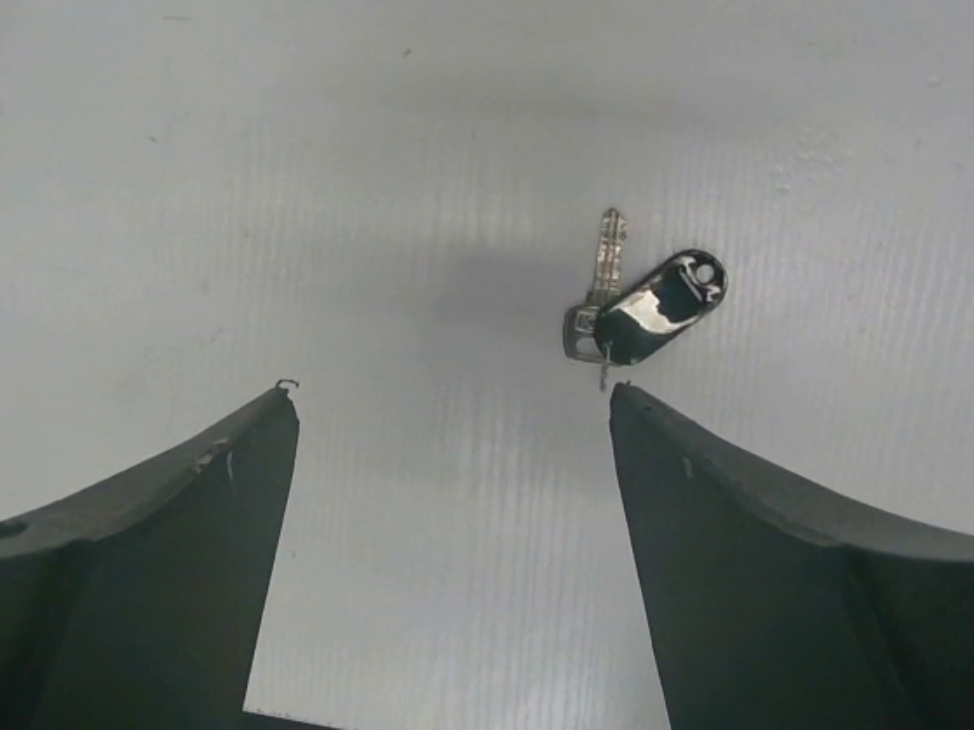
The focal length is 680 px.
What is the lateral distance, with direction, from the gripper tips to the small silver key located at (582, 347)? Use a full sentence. The lateral offset of the small silver key located at (582, 347) from the gripper fingertips is 4.4 cm to the right.
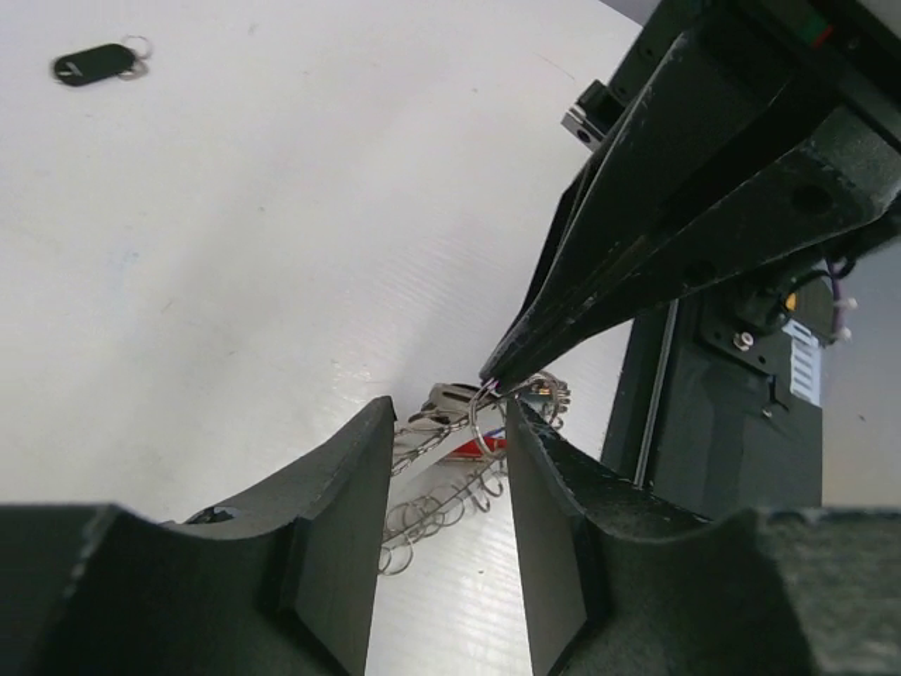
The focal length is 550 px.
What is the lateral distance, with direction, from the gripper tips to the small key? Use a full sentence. The lateral offset of the small key from the gripper fingertips is 23.1 cm to the left.
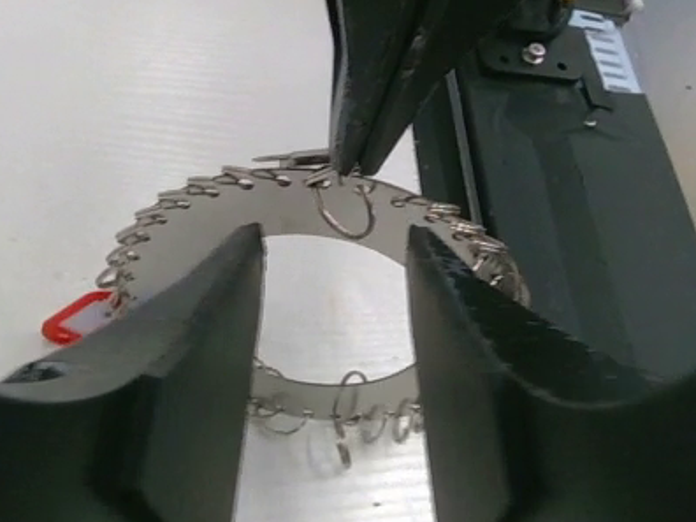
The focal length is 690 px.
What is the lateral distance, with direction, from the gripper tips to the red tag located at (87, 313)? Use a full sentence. The lateral offset of the red tag located at (87, 313) from the gripper fingertips is 10.4 cm to the left.
